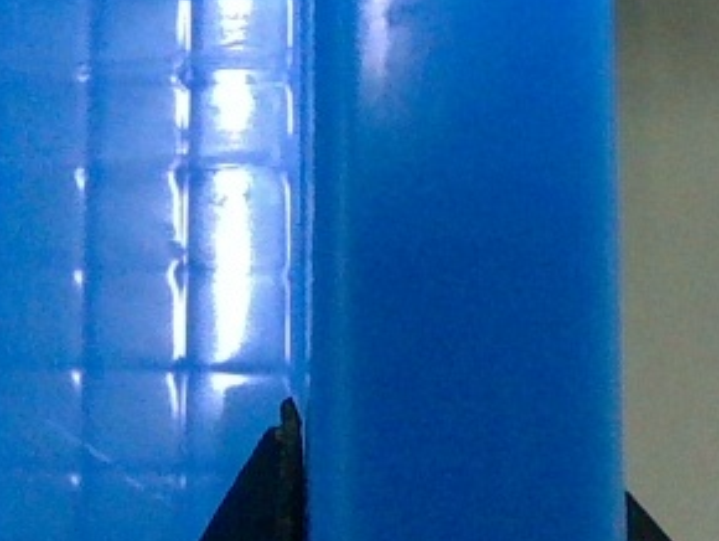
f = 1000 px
Q: Could you estimate how far the box located at [454, 100] is from the camera?
A: 6.5 centimeters
Q: Could you estimate how far point [221, 442] is from the camera?
A: 20.3 centimeters
Q: Could you estimate how far point [442, 137] is from the camera?
A: 6.5 centimeters
Q: Could you estimate how far point [226, 45] is from the camera?
A: 21.3 centimeters
Q: Could you estimate how far point [526, 142] is from the camera?
A: 6.5 centimeters
Q: Could you estimate how far point [559, 497] is from the camera?
A: 6.4 centimeters
